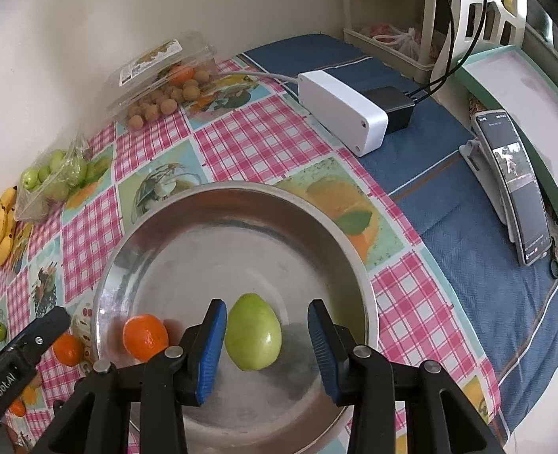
**Question:** Tell me how far it is between pixel (376,353) and the metal bowl at (171,225).
**Answer:** 7.7 inches

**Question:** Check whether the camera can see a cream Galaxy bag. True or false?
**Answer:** false

**Question:** At what distance from the camera does the green fruit at (253,332) appear?
**Answer:** 5.6 inches

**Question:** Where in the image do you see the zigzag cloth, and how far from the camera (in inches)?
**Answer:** I can't answer that: there isn't a zigzag cloth in the photo.

**Question:** hey which is further back, pixel (202,101) or pixel (72,317)
**Answer:** pixel (202,101)

